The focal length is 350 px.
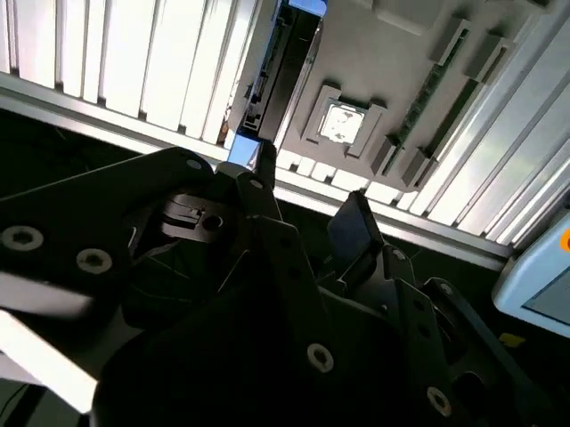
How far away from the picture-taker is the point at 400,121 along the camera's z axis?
0.34m

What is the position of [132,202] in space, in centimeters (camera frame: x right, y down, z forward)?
(-3.6, -0.2, 8.4)

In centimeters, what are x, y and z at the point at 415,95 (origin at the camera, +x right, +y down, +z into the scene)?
(12.1, -10.7, 32.2)

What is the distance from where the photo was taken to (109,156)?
127.7cm

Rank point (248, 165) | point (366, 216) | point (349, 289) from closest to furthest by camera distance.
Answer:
point (349, 289), point (366, 216), point (248, 165)

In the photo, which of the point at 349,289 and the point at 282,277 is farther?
the point at 349,289

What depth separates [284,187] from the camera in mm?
387

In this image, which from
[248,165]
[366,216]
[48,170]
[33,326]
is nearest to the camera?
[33,326]

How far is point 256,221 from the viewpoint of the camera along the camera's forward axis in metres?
0.09

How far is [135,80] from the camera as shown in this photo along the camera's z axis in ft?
1.08

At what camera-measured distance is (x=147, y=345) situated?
61 millimetres

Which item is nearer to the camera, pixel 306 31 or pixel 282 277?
pixel 282 277

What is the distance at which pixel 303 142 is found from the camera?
1.136 feet

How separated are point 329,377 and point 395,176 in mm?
328

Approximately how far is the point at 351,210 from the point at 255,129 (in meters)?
0.07

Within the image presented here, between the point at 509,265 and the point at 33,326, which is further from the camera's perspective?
the point at 509,265

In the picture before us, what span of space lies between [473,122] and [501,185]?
0.279ft

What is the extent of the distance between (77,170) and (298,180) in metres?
1.22

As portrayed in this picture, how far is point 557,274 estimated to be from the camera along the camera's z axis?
1.295 feet

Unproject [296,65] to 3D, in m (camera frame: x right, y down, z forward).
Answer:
(0.006, -0.072, 0.171)

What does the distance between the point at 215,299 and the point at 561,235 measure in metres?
0.42

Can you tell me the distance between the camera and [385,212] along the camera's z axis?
400mm
